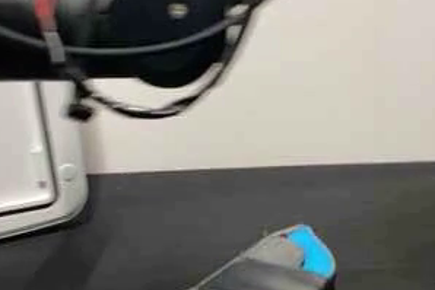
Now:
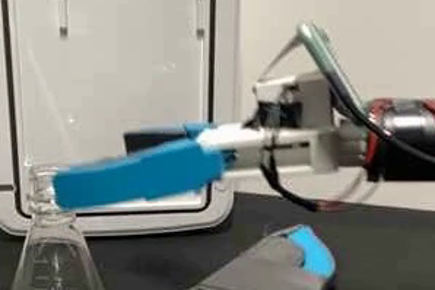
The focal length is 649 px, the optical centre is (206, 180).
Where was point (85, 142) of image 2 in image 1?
out of view
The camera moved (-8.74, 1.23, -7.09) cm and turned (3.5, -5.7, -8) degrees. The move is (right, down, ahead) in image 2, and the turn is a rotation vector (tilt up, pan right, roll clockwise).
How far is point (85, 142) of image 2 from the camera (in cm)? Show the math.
Match in image 1: out of view, so can't triangulate
Depth by eye ~ 67.8 cm
